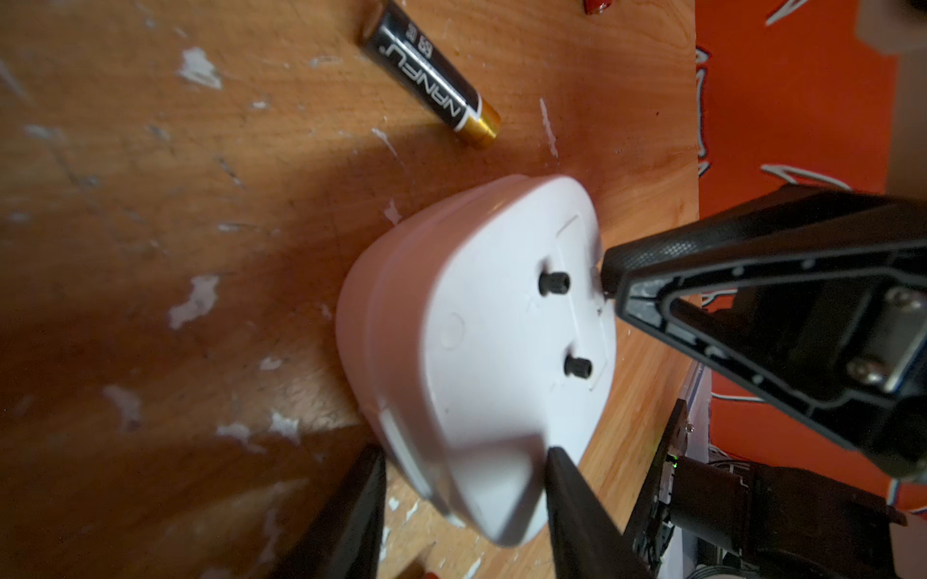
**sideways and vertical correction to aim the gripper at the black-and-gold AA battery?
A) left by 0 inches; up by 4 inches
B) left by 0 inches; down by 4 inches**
A

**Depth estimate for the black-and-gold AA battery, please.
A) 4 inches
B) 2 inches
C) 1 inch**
A

